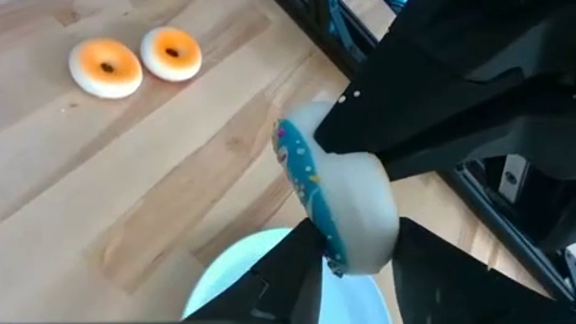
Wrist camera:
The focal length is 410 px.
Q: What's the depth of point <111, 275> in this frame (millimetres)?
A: I'd estimate 278 millimetres.
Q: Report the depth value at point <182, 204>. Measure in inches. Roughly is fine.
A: It's roughly 13 inches from the lens.
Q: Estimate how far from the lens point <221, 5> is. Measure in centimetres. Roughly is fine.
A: 43 centimetres or so.
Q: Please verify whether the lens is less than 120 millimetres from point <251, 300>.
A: Yes.
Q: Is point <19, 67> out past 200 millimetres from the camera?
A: Yes.
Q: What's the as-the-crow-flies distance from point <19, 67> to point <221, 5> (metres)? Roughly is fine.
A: About 0.19 metres.
